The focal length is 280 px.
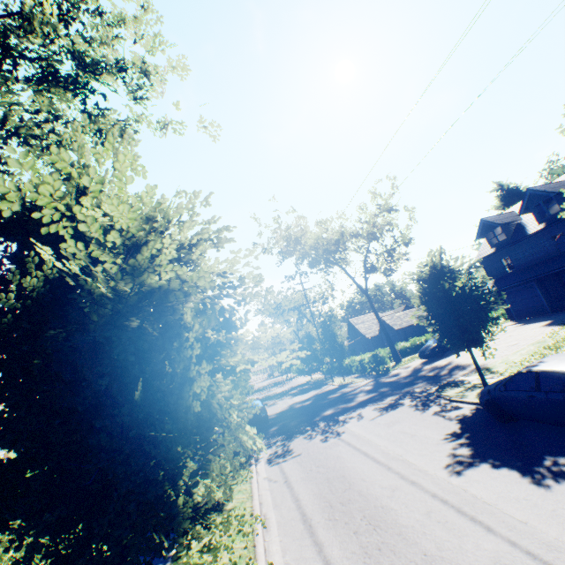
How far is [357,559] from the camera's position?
505 centimetres

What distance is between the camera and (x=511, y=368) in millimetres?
14398

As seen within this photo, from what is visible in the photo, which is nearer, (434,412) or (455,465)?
(455,465)

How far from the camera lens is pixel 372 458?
8.95m

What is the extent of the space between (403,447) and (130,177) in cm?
1053

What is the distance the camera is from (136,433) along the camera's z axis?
234 centimetres

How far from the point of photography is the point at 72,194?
3.92 meters

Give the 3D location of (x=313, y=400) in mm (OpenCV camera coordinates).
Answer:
(2571, 9667, 23172)

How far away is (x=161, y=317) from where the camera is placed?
2588 millimetres

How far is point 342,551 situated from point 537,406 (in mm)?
6222

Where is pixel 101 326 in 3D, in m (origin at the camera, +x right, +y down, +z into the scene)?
(-1.60, 0.38, 2.49)

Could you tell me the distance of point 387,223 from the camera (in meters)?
34.8

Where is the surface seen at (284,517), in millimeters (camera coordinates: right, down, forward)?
(56, 5931, 7121)

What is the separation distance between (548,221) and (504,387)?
2322 cm

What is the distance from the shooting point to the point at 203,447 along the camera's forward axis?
2434mm

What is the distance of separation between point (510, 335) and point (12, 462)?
26.9 meters

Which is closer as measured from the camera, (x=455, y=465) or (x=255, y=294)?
(x=255, y=294)

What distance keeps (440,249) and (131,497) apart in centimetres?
1362

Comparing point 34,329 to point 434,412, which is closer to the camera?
point 34,329

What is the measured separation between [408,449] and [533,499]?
3.88 meters

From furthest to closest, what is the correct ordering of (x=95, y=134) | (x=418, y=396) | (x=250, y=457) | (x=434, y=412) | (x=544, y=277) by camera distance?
(x=544, y=277) > (x=418, y=396) > (x=250, y=457) > (x=434, y=412) > (x=95, y=134)

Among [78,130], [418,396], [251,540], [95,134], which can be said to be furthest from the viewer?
[418,396]

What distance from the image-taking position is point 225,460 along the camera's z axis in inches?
177
